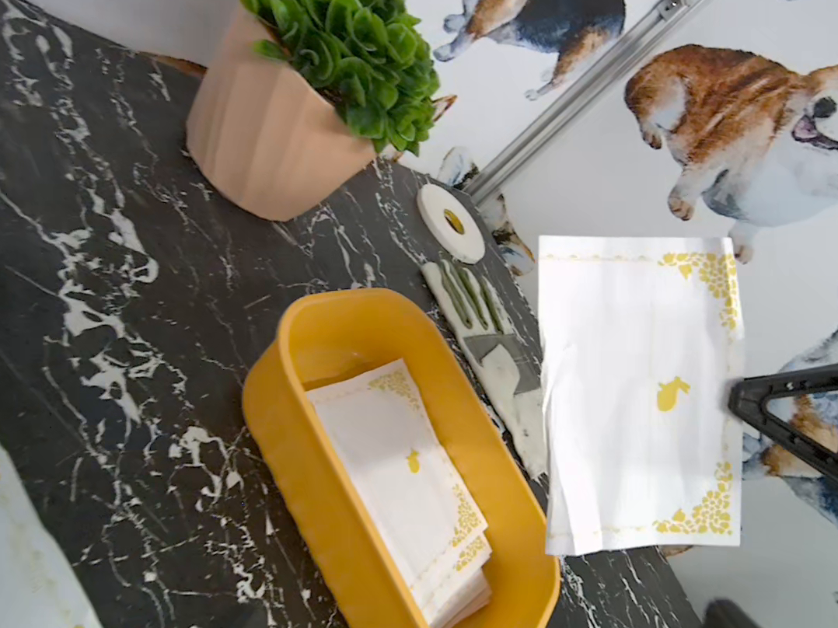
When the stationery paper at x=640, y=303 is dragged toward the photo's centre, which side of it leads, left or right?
left
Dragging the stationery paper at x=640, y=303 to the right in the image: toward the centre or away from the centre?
away from the centre
